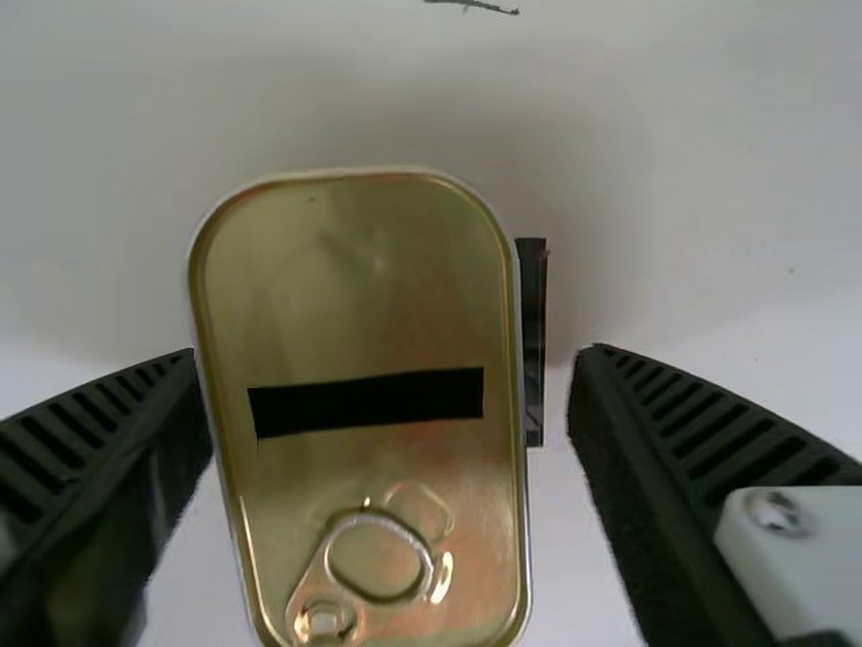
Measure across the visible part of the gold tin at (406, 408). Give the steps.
Real size ≈ 5.8 cm
Endpoints: (209, 415), (524, 404)
Size in pixels = √((524 - 209)² + (415 - 404)²) = 315 px
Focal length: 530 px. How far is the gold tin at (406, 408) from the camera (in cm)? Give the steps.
Distance from the camera = focal length · real size / size in pixels = 530 · 5.8 / 315 = 9.8 cm
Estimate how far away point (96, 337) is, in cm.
13.6
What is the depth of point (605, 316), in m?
0.141
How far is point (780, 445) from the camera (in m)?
0.080
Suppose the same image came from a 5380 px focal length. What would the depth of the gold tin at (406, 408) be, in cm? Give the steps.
Distance from the camera = focal length · real size / size in pixels = 5380 · 5.8 / 315 = 99.1 cm
